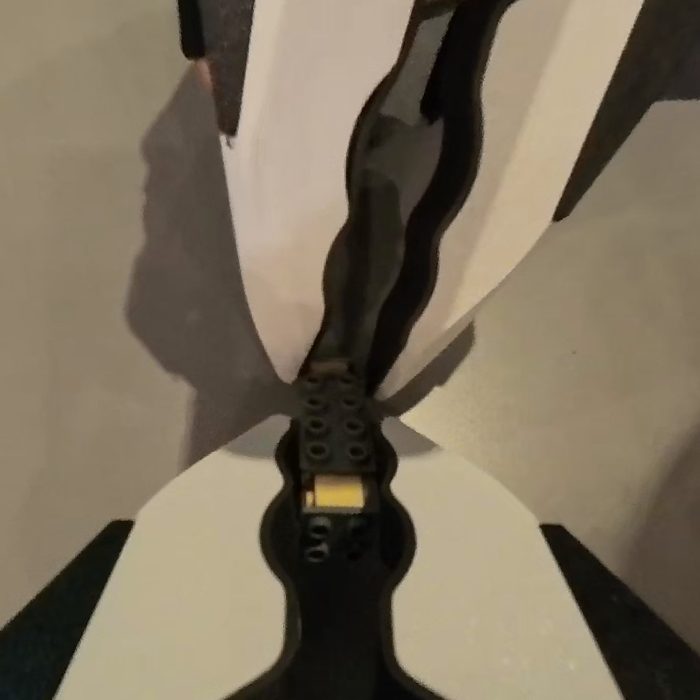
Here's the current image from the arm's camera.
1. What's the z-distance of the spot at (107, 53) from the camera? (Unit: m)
Approx. 0.206m
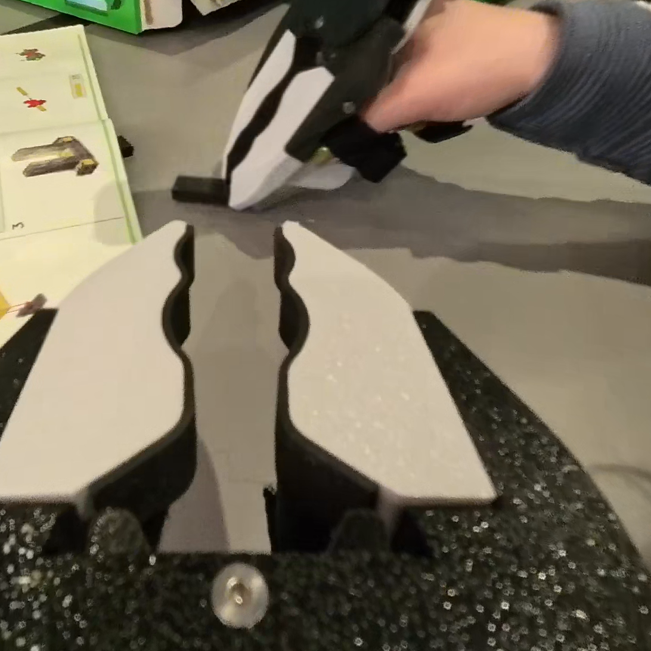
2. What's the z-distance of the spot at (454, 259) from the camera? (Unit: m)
Approx. 0.284m
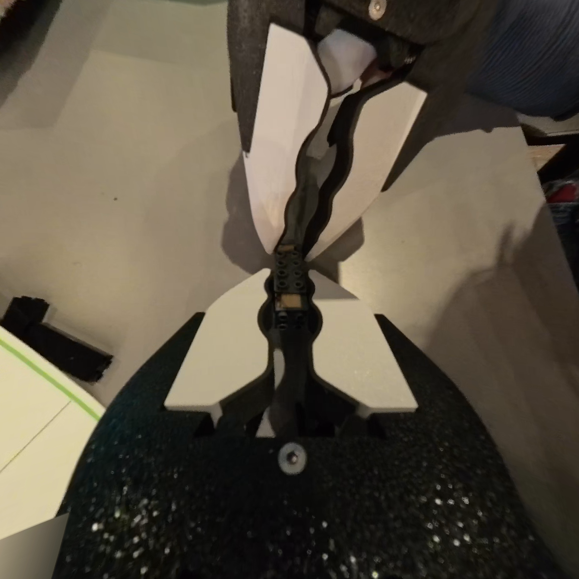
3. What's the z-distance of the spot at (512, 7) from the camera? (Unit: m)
Approx. 0.159m
